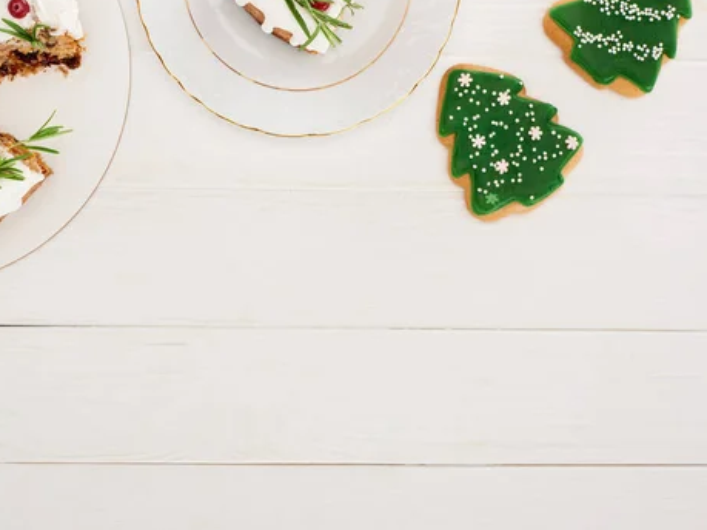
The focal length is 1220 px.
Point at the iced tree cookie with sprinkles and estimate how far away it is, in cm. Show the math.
Location: (502, 142)
Endpoints: (452, 68), (542, 201)
Span in pixels = sqrt((542 - 452)^2 + (201 - 68)^2) = 161 px
Real span ≈ 10.7 cm
Distance = focal length * real span / span in pixels = 1220 * 10.7 / 161 = 81.1 cm
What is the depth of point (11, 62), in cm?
78.2
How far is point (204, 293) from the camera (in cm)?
81.2
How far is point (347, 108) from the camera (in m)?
0.789
